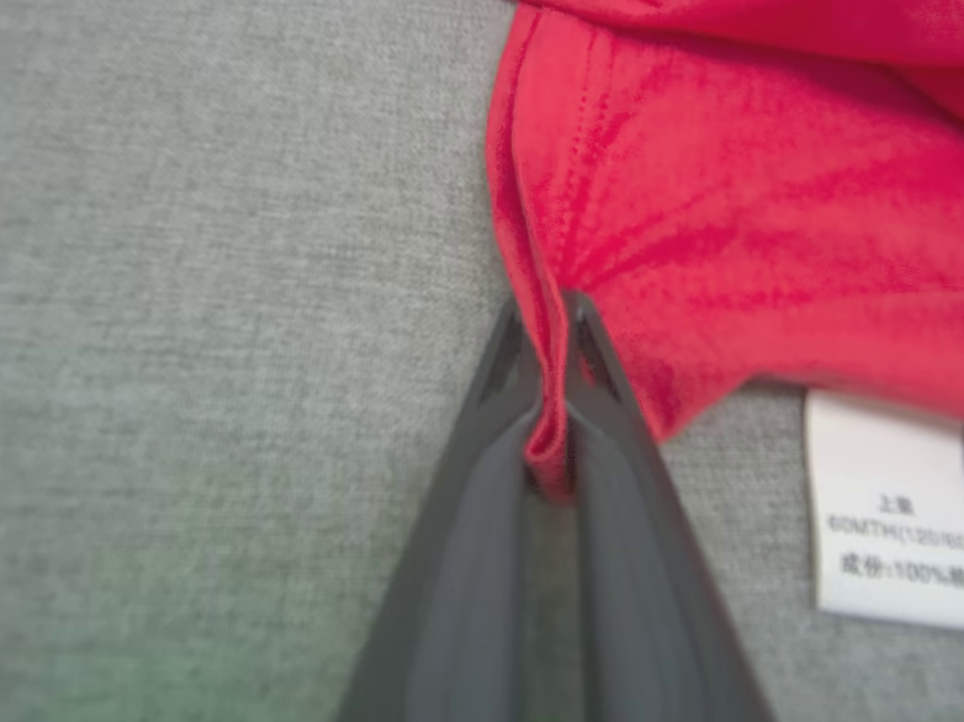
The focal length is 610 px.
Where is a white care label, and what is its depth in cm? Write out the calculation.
Position in the image: (907, 569)
Endpoints: (894, 405), (911, 623)
Span in the image = √((911 - 894)² + (623 - 405)²) = 219 px
Real span ≈ 3.1 cm
Depth = focal length × real span / span in the image = 610 × 3.1 / 219 = 8.6 cm
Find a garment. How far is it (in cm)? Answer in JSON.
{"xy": [869, 166], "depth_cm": 11.8}
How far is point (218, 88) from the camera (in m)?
0.109
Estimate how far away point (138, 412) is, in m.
0.082
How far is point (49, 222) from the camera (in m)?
0.093
